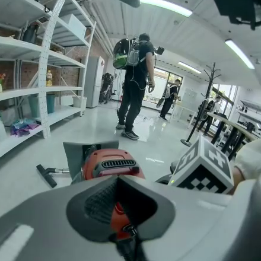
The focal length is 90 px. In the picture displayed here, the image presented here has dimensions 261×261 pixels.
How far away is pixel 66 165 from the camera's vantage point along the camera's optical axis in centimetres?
62.0

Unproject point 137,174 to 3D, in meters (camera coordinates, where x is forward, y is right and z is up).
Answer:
(0.268, 0.024, -0.140)

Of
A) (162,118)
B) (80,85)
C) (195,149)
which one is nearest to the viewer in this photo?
(195,149)

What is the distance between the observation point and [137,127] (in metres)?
1.951

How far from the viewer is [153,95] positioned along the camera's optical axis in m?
5.019

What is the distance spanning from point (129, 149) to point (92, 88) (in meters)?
2.019

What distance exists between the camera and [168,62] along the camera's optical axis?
13.599 feet

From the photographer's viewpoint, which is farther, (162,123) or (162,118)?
(162,118)

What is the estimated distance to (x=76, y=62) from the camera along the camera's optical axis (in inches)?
40.53

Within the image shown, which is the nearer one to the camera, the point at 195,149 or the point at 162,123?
the point at 195,149

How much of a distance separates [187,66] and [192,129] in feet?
9.026

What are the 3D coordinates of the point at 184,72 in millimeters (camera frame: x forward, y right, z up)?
(4510, 3234, 3429)

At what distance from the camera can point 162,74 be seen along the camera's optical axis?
4.678 m

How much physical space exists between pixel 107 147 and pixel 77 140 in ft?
2.544

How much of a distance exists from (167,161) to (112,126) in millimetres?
1101

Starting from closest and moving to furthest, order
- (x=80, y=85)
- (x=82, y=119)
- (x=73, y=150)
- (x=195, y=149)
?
(x=195, y=149) → (x=73, y=150) → (x=82, y=119) → (x=80, y=85)

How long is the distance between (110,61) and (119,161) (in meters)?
5.697

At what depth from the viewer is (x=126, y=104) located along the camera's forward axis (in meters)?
1.477

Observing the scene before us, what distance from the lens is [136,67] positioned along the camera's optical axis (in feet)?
3.760

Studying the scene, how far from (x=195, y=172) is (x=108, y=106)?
3.436 meters

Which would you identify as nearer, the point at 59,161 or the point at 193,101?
the point at 59,161

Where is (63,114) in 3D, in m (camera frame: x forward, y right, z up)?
(1.143, -1.007, 0.252)

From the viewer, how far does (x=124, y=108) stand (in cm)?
150.5
